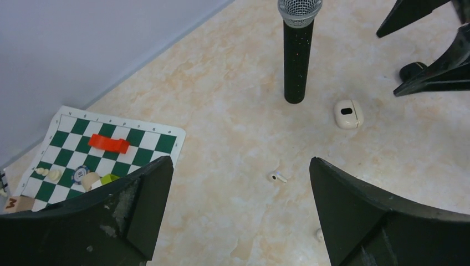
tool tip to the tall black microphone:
0.212m
